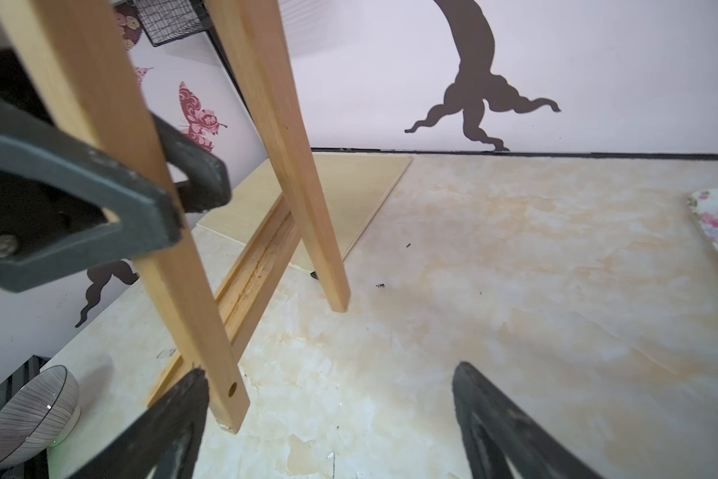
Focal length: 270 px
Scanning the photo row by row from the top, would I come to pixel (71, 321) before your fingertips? yes
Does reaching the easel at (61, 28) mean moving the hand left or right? left
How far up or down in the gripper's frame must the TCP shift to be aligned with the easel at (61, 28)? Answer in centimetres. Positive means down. -9.9
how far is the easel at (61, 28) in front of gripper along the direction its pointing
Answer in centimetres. 1.5
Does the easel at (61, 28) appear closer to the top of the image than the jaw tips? yes
